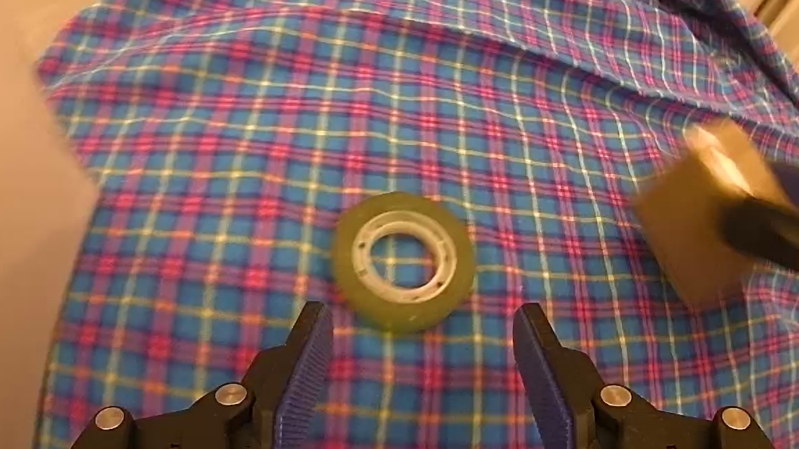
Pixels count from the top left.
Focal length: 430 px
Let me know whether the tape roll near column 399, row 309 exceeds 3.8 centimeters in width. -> Yes.
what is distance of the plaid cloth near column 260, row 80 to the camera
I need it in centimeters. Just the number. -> 18.1
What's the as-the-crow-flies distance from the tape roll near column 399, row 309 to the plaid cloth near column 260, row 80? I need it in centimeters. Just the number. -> 12.0
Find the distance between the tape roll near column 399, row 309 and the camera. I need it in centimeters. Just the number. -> 13.4
